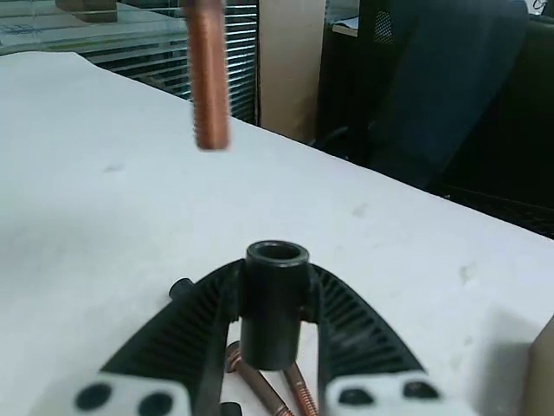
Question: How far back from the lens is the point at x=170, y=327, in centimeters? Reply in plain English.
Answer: Somewhere near 9.5 centimetres.

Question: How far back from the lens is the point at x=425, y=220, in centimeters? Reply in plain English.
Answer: Somewhere near 36.9 centimetres.

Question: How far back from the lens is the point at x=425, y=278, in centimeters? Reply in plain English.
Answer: Somewhere near 30.3 centimetres.

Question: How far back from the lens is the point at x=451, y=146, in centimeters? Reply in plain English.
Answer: Somewhere near 39.2 centimetres.

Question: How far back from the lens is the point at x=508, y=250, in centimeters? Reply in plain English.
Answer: Somewhere near 34.5 centimetres.

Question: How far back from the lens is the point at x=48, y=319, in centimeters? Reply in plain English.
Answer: Somewhere near 23.9 centimetres.

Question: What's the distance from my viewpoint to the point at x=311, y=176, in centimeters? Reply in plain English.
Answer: I'd say 41.5 centimetres.

